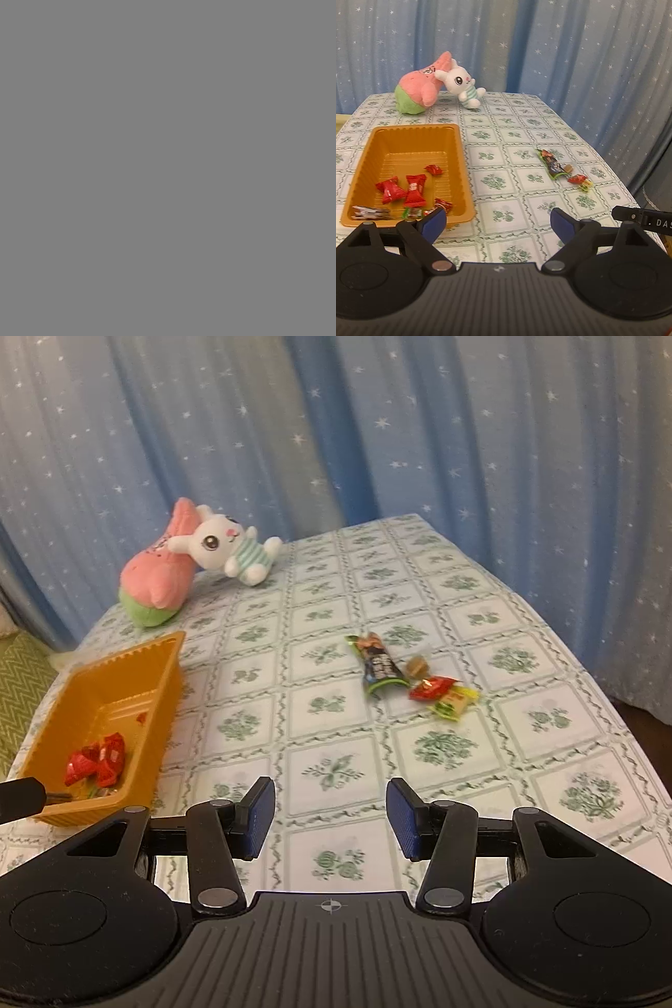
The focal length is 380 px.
estimated depth of the point at column 265, row 819 - 0.109 m
the point at column 442, row 471 depth estimate - 0.792 m
depth order the point at column 418, row 875 vs the table at column 512, row 760 - farther - The table at column 512, row 760
d(the point at column 585, row 434, the table at column 512, row 760) - 0.770 m
